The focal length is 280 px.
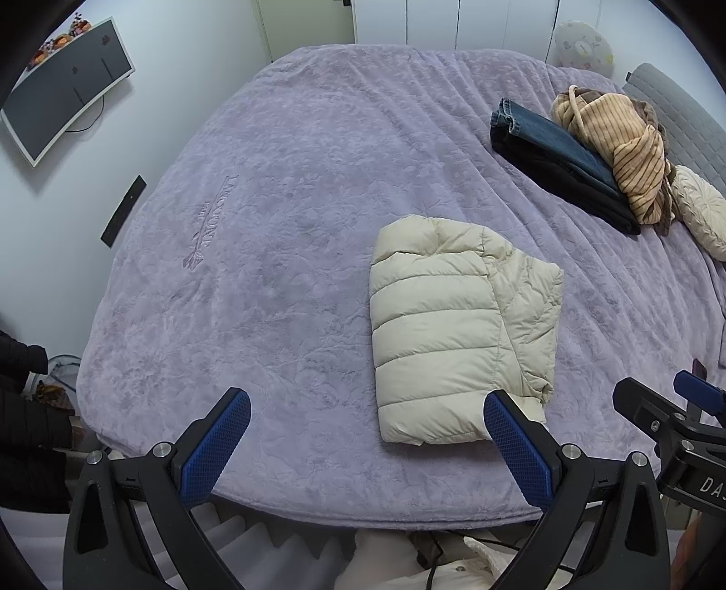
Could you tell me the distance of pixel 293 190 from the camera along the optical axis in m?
0.50

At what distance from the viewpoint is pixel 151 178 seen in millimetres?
1065

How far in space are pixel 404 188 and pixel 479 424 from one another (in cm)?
42.4

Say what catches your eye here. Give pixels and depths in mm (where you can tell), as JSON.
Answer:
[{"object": "cream puffer jacket", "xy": [453, 327], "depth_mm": 278}, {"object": "purple bedspread", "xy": [282, 191], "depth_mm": 497}, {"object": "monitor", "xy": [63, 91]}]

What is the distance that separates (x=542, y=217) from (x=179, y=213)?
76.9 cm

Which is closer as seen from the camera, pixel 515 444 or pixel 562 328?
pixel 515 444

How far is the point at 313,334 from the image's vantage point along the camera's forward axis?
379mm

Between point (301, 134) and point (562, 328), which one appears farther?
point (301, 134)

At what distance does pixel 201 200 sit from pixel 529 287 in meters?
0.63

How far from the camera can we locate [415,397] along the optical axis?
0.856 ft

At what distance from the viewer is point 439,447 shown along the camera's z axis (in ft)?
0.98

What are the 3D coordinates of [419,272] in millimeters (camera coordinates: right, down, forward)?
(61, -43, 315)

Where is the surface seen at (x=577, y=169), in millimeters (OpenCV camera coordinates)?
(504, -333, 461)

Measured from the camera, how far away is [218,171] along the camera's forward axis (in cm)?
54.8

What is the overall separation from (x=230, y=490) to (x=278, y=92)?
1100 mm

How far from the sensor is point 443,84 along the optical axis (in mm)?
678

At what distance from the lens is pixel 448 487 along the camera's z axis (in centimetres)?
27.4

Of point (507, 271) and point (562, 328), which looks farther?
point (562, 328)
